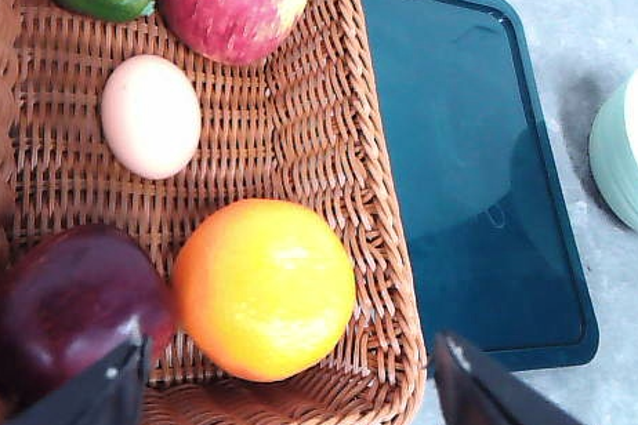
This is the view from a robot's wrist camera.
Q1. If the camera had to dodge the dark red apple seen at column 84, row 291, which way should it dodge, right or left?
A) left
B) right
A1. B

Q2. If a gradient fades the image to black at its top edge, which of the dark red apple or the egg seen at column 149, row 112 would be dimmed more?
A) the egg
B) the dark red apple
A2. A

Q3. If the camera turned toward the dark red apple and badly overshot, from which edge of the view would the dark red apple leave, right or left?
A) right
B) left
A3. A

